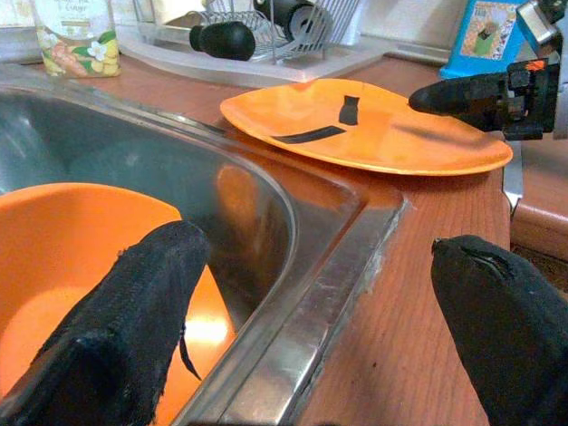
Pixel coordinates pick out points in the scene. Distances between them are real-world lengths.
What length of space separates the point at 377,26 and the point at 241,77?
0.499 metres

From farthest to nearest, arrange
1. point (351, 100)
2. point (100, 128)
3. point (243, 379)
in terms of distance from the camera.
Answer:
point (351, 100) → point (100, 128) → point (243, 379)

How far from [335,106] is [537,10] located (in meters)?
0.182

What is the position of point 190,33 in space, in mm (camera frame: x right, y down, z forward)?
(-112, -215, 434)

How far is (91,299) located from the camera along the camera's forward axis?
0.066 metres

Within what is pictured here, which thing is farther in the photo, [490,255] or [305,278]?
[305,278]

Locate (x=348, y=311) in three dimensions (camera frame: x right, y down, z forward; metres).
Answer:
(0.029, 0.044, 0.162)

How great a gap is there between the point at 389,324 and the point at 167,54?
0.423 meters

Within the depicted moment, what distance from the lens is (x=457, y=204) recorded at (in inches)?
10.00

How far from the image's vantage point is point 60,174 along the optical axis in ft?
1.190

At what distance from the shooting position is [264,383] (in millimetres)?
127

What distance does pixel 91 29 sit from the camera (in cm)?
37.7

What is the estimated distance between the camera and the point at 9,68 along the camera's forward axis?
0.373m

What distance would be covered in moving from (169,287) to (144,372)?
1.7cm

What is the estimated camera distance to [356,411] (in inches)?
5.05

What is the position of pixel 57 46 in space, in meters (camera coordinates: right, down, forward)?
(-0.232, -0.171, 0.371)

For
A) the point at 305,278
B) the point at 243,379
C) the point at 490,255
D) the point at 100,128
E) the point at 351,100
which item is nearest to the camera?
the point at 490,255

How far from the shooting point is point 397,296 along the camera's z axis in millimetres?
176

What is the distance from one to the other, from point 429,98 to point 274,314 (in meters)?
0.247

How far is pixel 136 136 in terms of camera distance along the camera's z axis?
31.0 centimetres

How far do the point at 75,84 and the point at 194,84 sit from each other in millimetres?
122

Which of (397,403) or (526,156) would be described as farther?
(526,156)
